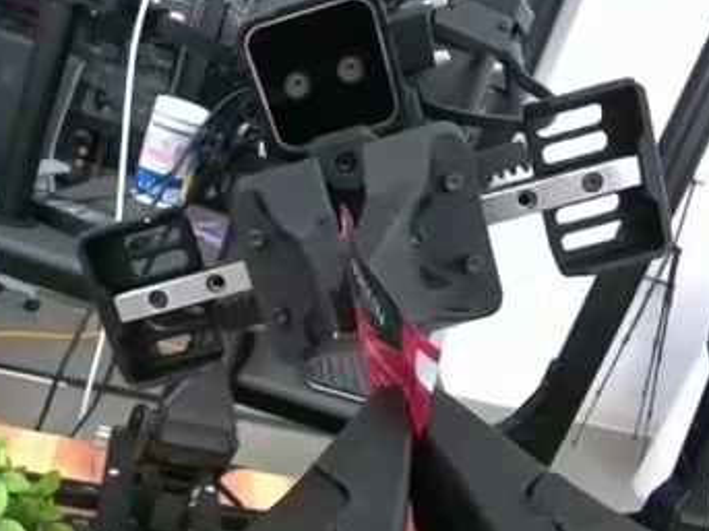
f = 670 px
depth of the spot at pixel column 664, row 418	11.6 ft
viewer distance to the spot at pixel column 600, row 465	11.5 ft
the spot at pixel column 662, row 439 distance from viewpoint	11.4 ft
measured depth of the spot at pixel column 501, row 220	0.7 ft
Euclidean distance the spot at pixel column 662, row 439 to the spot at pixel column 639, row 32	6.7 ft
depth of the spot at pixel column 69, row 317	9.8 ft
